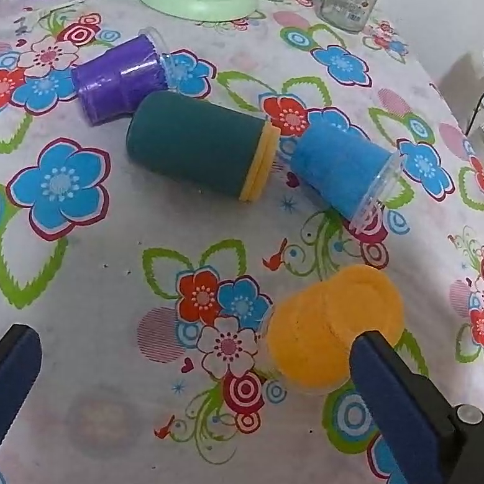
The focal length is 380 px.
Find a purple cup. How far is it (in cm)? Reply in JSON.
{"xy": [118, 79], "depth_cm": 29.1}
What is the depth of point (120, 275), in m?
0.262
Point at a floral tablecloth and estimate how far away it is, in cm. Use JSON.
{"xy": [90, 321], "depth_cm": 24.2}
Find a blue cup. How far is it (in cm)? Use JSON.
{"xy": [345, 172], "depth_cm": 27.2}
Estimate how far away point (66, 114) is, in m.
0.334
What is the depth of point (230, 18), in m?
0.456
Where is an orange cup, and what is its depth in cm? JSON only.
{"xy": [332, 327], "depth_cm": 18.0}
